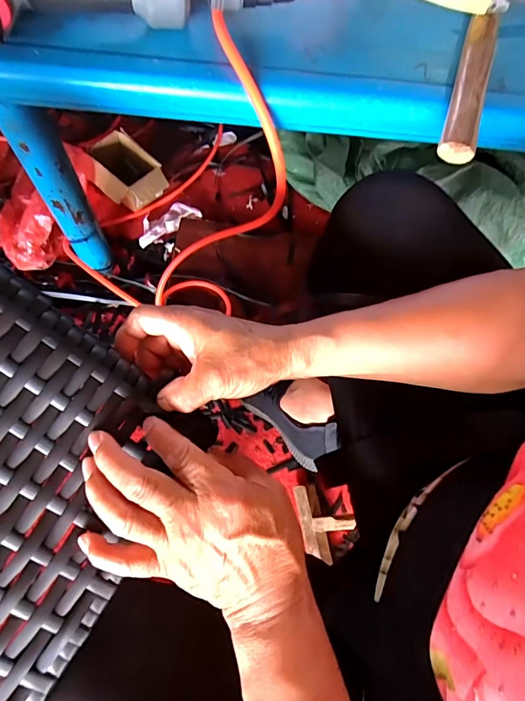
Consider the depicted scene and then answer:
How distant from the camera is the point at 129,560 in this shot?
0.801 ft

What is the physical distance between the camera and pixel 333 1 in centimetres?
35.5

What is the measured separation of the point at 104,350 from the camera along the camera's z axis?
0.269 m

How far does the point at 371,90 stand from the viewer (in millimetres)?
348

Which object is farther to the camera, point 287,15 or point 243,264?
point 243,264

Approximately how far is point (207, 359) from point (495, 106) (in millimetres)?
325

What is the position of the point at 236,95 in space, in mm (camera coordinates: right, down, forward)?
(-23, -211, 334)

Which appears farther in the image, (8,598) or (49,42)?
(49,42)

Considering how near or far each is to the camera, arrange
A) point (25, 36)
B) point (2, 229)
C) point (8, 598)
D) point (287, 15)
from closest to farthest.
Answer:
point (8, 598) → point (25, 36) → point (287, 15) → point (2, 229)

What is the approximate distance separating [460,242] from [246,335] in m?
0.199

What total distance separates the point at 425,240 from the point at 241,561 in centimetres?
26.6

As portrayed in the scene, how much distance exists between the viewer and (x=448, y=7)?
1.187 ft

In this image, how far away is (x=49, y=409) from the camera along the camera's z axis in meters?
0.248

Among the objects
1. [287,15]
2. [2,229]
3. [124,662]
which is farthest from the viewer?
[2,229]

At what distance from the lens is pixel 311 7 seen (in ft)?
1.162

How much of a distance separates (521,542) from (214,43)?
40.3 cm

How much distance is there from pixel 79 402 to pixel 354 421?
228mm

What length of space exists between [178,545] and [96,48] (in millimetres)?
383

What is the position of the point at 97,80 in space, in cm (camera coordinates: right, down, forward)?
(-13.6, -22.1, 32.1)

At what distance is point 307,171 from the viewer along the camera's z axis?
2.852 feet

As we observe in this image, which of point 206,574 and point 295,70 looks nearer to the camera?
point 206,574

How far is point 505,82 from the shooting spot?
37.1 centimetres

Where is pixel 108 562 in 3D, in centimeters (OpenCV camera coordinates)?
(-9.2, 12.4, 24.5)
